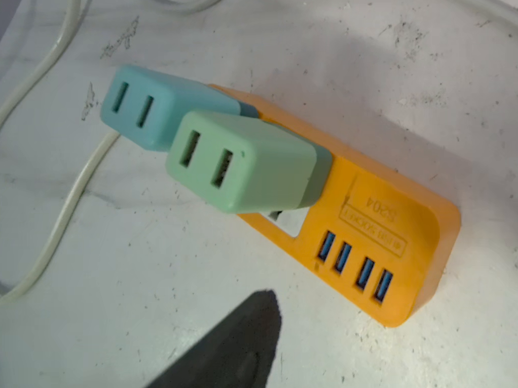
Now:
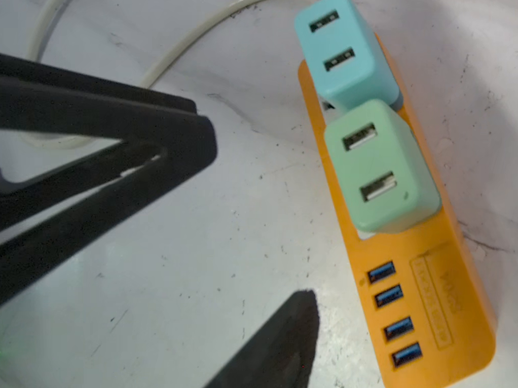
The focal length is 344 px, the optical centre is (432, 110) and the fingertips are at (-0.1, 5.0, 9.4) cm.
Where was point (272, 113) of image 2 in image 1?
[126, 187]
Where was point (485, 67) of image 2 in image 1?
[266, 74]
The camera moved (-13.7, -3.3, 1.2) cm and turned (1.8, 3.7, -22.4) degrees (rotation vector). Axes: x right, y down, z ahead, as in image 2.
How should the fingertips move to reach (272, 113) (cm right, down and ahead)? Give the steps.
Match in image 1: (126, 187)
Lens distortion: small
With the camera's turn undone = (126, 187) rotated by (-1.8, -3.7, 22.4) degrees = (74, 68)
Shift in x = 74 - 272 = -198 px
Pixels from centre = 74 - 432 = -358 px
Depth = (focal length · move right - pixels from centre · move ahead) / shift = (344 · (-13.7) - (-358) · 1.2) / (-198) = (-4712.8 - (-429.6)) / (-198) = -4283.2 / (-198) = 21.6 cm
Right of the camera = (x - centre x) · depth / focal length = (272 - 432) · 21.6 / 344 = -10.0 cm
Down from the camera = (y - centre y) · depth / focal length = (113 - 110) · 21.6 / 344 = 0.2 cm
Offset = (right, down, depth) - fingertips = (-10.0, 0.2, 21.6) - (-0.1, 5.0, 9.4) = (-9.9, -4.8, 12.2) cm
If I closed now, would that point be between the fingertips? no
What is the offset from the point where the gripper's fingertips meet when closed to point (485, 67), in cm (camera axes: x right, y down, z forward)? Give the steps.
Match in image 1: (266, 74)
Lens distortion: small
With the camera's turn undone = (266, 74) rotated by (-1.8, -3.7, 22.4) degrees = (265, 17)
Shift in x = 265 - 485 = -220 px
Pixels from centre = 265 - 432 = -167 px
Depth = (focal length · move right - pixels from centre · move ahead) / shift = (344 · (-13.7) - (-167) · 1.2) / (-220) = (-4712.8 - (-200.4)) / (-220) = -4512.4 / (-220) = 20.5 cm
Right of the camera ≈ 3.1 cm
Down from the camera ≈ -2.4 cm
Offset = (right, down, depth) - fingertips = (3.1, -2.4, 20.5) - (-0.1, 5.0, 9.4) = (3.2, -7.4, 11.1) cm
If I closed now, would that point be between the fingertips? no
